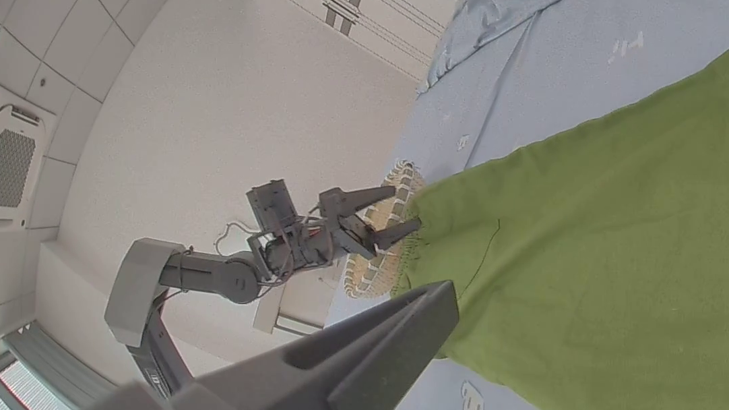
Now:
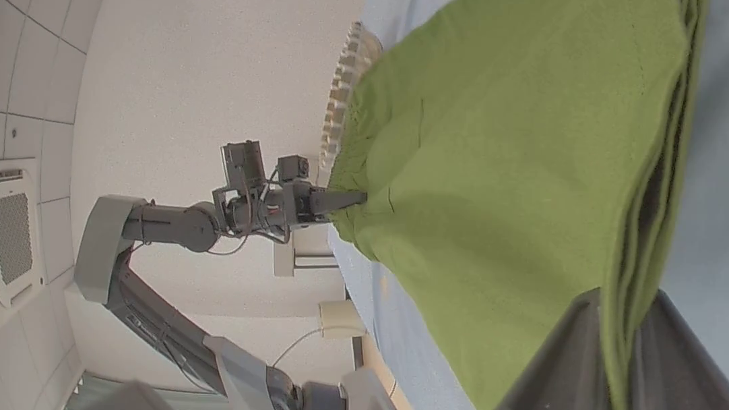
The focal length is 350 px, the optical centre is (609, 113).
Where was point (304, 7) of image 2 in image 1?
[354, 84]
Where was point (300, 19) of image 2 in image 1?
[347, 95]
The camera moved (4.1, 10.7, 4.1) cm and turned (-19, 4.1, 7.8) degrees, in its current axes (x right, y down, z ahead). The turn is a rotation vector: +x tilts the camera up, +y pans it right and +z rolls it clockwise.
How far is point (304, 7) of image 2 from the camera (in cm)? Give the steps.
In image 1: (354, 84)
Lens distortion: too large to triangulate
Depth by eye ≈ 194.4 cm
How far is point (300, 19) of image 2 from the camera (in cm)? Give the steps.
In image 1: (347, 95)
Lens distortion: too large to triangulate
Depth by eye ≈ 197.3 cm
